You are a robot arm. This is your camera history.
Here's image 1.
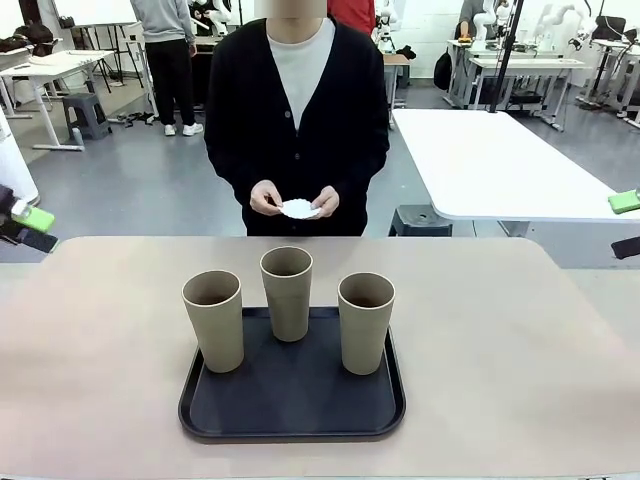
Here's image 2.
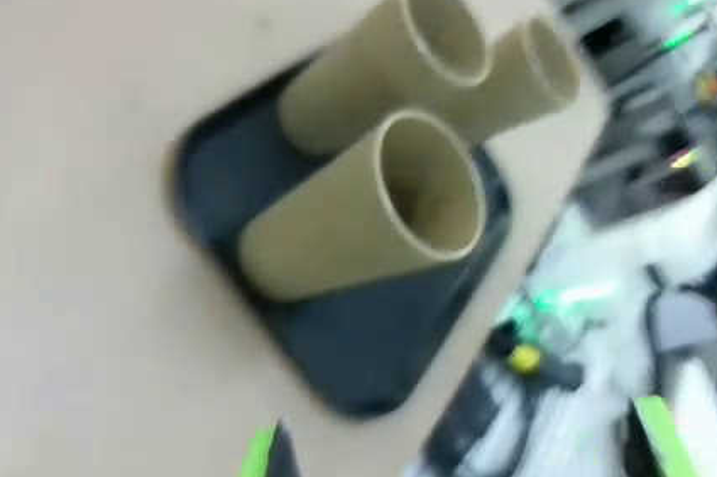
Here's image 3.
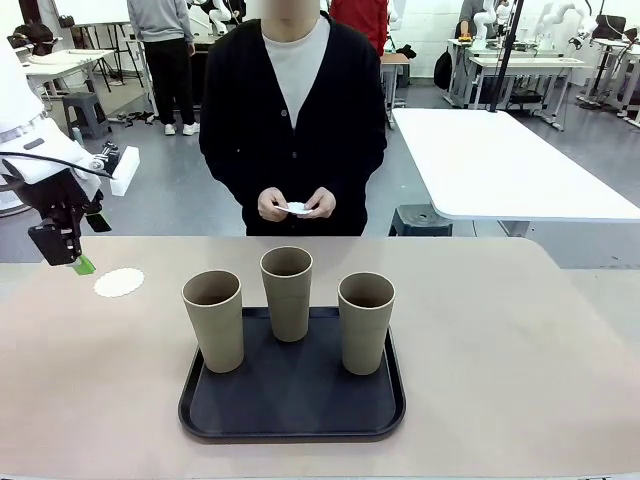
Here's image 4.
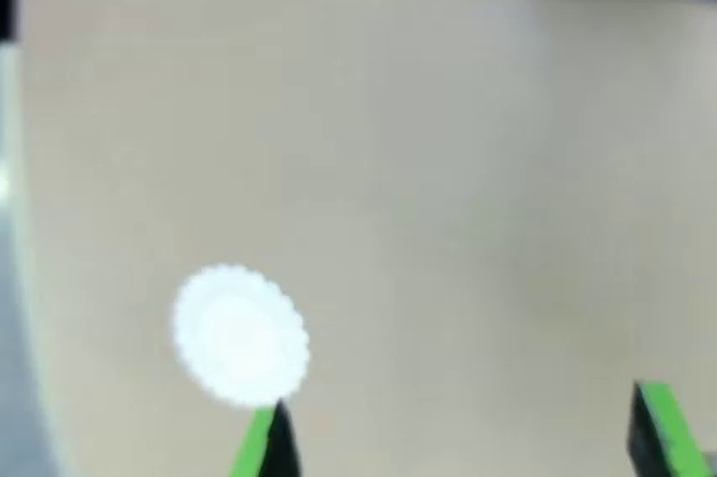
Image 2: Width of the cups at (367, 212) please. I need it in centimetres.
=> 7.6
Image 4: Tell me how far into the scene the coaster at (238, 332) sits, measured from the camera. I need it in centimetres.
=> 38.9
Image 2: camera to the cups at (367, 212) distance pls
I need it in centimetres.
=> 32.0
